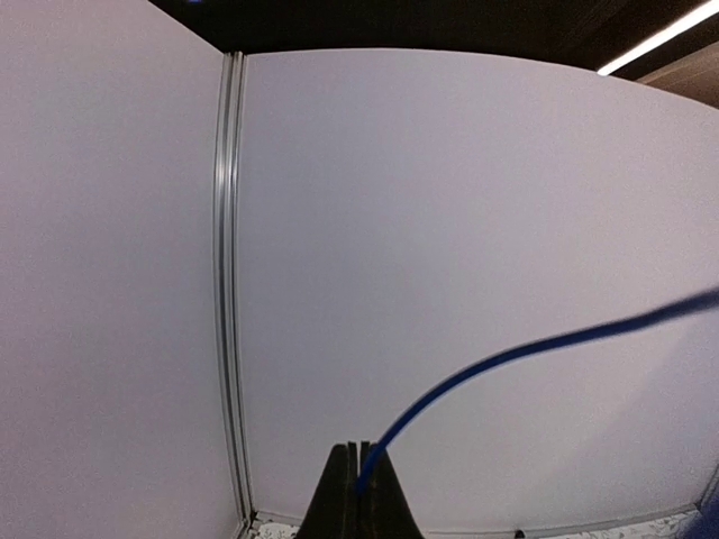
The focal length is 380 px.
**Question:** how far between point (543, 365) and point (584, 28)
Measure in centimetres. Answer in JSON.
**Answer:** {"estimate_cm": 339.3}

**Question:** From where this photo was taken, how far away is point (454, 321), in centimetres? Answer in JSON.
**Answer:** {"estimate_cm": 61.5}

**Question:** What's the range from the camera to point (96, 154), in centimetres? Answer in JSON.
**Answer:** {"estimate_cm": 32.7}

